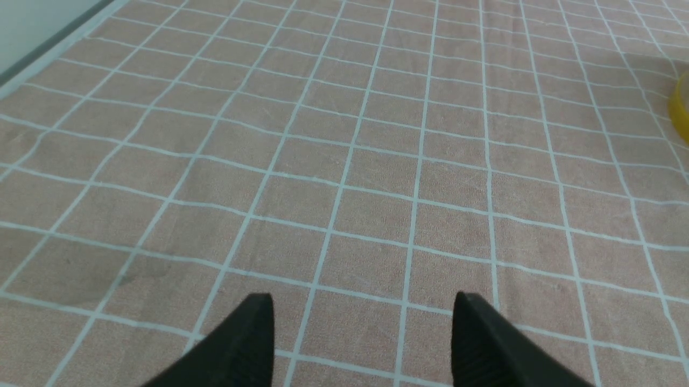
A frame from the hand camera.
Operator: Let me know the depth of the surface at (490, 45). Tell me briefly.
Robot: 0.467m.
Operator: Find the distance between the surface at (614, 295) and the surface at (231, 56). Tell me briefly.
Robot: Around 0.322m, point to point.
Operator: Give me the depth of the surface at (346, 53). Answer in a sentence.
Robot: It's roughly 0.424m from the lens.
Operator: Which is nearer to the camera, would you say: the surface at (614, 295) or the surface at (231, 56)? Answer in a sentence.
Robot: It's the surface at (614, 295).
